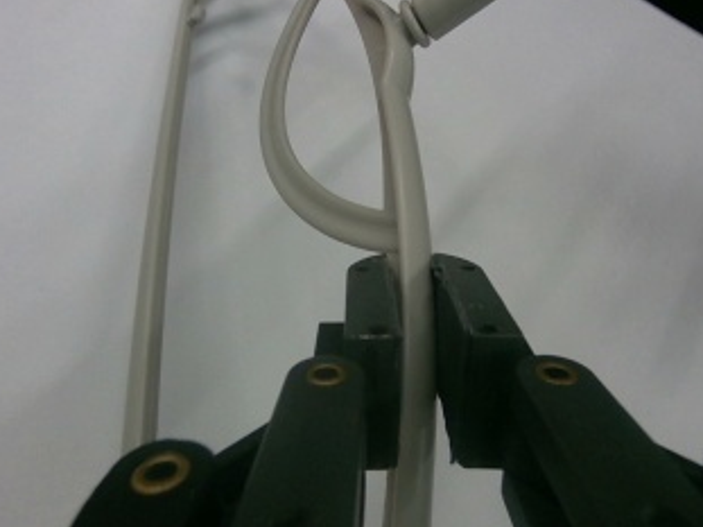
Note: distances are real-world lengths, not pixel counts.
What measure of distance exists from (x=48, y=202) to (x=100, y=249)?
3.0 cm

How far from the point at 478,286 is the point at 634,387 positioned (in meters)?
0.174

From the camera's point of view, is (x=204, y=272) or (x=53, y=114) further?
(x=53, y=114)

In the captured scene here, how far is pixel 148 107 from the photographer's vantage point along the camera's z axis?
23.0cm

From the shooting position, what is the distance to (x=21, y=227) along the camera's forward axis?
190 mm

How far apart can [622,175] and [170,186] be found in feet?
0.803

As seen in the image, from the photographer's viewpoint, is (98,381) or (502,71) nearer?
(98,381)

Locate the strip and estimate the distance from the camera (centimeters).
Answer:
(410, 272), 8.8 centimeters

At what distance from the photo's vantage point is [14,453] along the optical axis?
15.5cm

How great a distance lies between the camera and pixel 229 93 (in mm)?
245

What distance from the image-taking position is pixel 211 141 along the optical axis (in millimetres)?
228

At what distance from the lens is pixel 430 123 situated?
0.869 ft

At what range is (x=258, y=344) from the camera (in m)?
0.188

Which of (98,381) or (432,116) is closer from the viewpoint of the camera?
(98,381)

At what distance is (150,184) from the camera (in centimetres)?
21.1

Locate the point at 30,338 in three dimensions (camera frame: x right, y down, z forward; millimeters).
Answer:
(-110, 26, 172)

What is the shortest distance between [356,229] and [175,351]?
0.113 m

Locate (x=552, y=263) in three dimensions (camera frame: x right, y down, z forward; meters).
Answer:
(0.098, 0.000, 0.236)
